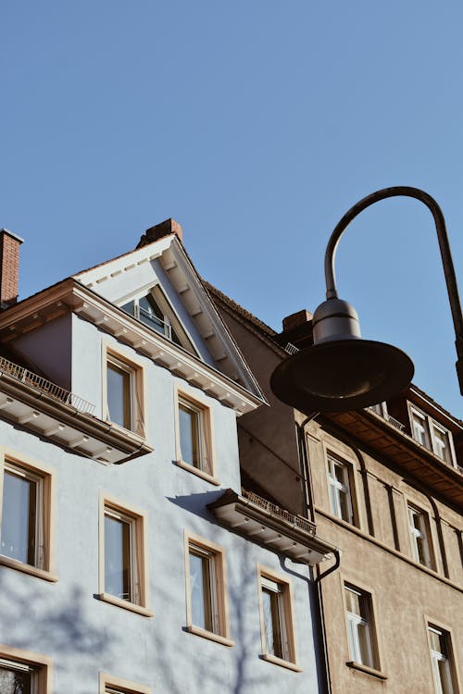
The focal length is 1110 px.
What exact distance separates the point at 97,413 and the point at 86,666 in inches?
196

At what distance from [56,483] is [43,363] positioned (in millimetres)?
3295

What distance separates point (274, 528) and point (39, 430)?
6.87 meters

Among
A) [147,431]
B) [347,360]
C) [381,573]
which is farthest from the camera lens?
[381,573]

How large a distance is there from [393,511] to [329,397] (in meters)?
21.8

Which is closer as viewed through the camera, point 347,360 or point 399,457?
point 347,360

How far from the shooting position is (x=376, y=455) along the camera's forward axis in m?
30.4

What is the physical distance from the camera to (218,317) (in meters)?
25.7

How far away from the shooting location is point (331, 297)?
8.81 metres

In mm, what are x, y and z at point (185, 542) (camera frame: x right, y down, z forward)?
(-900, 3844, 21859)

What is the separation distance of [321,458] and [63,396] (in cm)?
932

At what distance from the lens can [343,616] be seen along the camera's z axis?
25781 mm

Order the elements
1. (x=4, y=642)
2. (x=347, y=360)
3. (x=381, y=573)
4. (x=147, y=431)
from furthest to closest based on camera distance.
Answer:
(x=381, y=573) → (x=147, y=431) → (x=4, y=642) → (x=347, y=360)

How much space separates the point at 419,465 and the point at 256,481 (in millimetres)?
6083

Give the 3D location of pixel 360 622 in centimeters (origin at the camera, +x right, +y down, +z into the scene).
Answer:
(310, 660, 2669)

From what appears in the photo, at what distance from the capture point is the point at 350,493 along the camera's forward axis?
28.8 metres

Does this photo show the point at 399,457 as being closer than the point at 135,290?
No

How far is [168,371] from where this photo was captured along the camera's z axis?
23875 mm

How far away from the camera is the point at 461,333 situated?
21.9ft

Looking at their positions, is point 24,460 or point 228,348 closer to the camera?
point 24,460

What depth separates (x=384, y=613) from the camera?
27406mm

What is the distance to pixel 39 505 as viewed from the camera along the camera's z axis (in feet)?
61.7

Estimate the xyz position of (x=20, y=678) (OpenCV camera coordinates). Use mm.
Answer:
(-3224, 5081, 17047)
